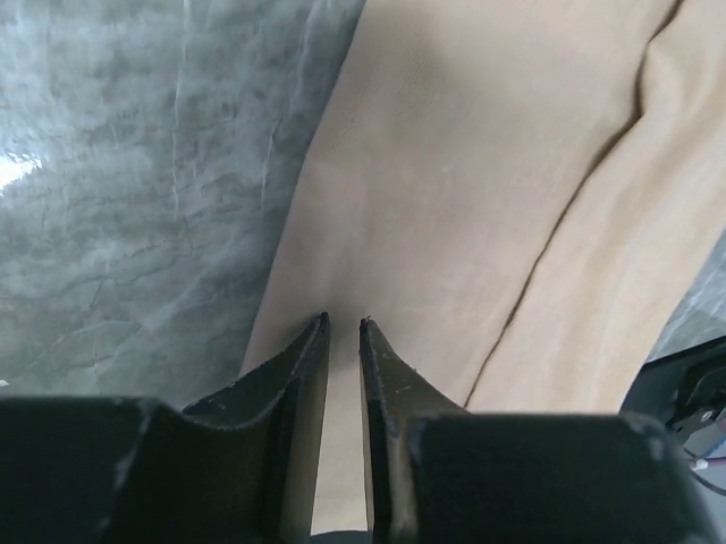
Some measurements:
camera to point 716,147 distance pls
It's about 19.3 centimetres away.

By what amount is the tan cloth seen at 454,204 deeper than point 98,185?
Approximately 4.6 centimetres.

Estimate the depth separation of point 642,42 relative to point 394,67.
Something like 3.4 centimetres.

